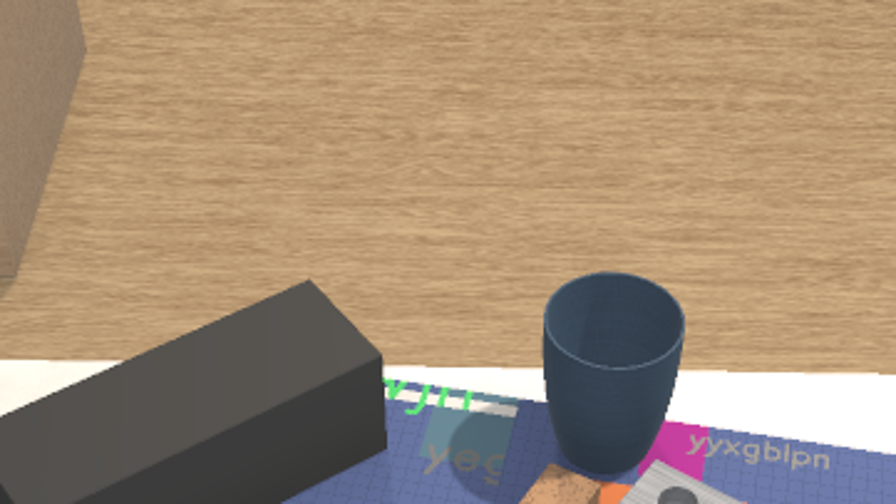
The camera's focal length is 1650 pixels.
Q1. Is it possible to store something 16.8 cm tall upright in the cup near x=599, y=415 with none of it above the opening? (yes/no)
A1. No.

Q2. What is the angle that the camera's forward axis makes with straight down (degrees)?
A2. 49

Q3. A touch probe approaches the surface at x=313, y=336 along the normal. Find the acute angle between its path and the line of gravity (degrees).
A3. 0

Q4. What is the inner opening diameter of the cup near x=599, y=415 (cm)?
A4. 6.8

